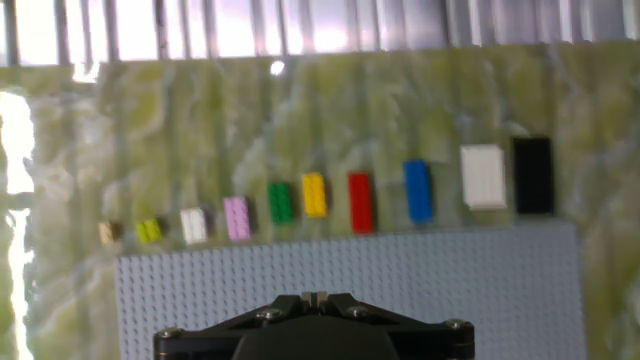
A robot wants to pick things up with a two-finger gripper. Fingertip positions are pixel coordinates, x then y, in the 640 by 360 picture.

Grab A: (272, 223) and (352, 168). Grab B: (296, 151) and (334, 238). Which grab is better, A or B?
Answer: B

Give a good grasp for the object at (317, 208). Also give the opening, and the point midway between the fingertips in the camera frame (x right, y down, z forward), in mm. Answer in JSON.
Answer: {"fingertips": [[309, 154], [319, 235]], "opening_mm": 67, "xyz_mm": [-7, 16, 369]}

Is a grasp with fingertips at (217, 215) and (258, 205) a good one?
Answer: Yes

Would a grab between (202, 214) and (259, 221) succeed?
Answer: No

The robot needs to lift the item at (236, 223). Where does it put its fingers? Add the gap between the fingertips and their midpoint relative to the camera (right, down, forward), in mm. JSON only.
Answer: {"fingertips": [[223, 252], [252, 182]], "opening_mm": 60, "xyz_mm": [-69, 33, 366]}

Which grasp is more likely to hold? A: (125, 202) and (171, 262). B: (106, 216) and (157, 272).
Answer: A

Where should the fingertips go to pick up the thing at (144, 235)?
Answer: [[127, 233], [175, 228]]

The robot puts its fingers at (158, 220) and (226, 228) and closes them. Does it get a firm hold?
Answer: No

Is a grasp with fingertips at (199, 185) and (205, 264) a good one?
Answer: Yes

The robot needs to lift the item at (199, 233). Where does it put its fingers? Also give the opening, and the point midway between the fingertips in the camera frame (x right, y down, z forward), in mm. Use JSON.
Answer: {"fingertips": [[189, 185], [205, 266]], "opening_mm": 66, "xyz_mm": [-101, 40, 364]}

